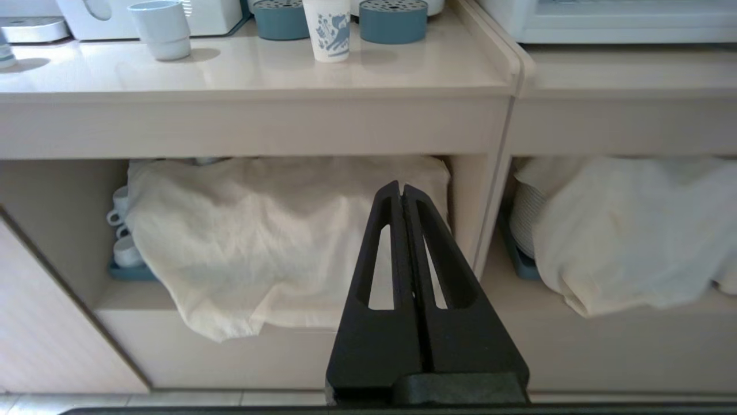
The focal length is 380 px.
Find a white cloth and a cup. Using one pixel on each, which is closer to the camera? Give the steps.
White cloth: pixel (246, 225), depth: about 78.2 cm
Cup: pixel (159, 19), depth: about 54.7 cm
Comparison: 54.7 < 78.2
Answer: cup
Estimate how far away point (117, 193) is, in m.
0.856
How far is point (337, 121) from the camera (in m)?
0.517
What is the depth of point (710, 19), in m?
0.543
